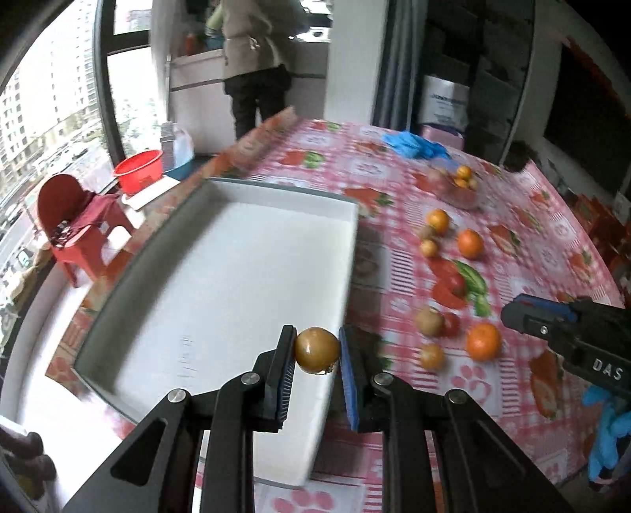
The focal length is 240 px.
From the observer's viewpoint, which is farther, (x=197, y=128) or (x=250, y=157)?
(x=197, y=128)

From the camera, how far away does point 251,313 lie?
20.6 cm

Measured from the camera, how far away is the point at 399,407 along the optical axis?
0.063m

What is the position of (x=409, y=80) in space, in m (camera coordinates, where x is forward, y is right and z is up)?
(0.906, 0.471, 0.976)

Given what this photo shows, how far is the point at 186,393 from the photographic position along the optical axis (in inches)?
2.64

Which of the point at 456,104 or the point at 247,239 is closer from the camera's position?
the point at 247,239

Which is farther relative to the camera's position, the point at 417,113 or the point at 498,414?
the point at 417,113

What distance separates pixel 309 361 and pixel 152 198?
4.100ft

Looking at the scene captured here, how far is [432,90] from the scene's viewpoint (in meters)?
0.945

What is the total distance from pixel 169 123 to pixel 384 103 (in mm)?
1334

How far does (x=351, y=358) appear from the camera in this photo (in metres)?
0.093

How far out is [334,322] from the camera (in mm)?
206

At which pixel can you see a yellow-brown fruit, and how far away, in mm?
(317,351), 103 mm

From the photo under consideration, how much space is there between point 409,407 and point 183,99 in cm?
189.9

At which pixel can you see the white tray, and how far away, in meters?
(220, 276), 0.228 meters

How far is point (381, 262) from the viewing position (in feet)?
0.861

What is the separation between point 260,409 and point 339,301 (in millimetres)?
157

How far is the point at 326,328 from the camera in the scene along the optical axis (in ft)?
0.665

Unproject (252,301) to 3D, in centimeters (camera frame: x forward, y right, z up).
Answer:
(21.4, -5.9, -2.8)
